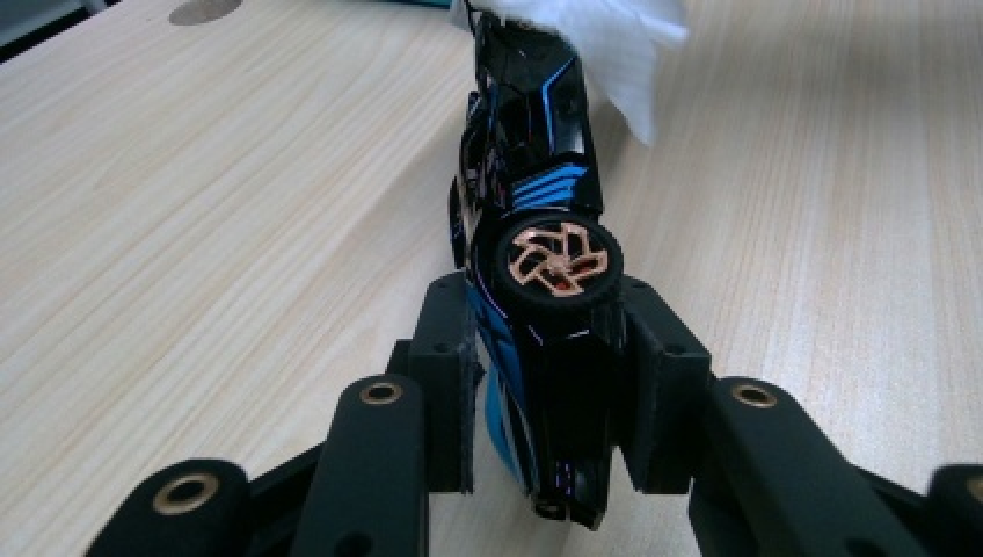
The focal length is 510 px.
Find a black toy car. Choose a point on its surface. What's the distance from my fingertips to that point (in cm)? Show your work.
Where the fingertips would meet: pixel (534, 312), depth ≈ 11.4 cm
Black toy car: pixel (536, 254), depth ≈ 8.3 cm
Forward = object depth − fingertip depth = 8.3 − 11.4 = -3.1 cm
Right of the fingertips ≈ -0.2 cm
Down from the fingertips ≈ -1.2 cm
Distance = √(forward² + right² + down²) = √((-3.1)² + (-0.2)² + (-1.2)²) = 3.3 cm
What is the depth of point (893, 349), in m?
0.138
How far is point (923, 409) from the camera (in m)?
0.128
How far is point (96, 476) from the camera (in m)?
0.140
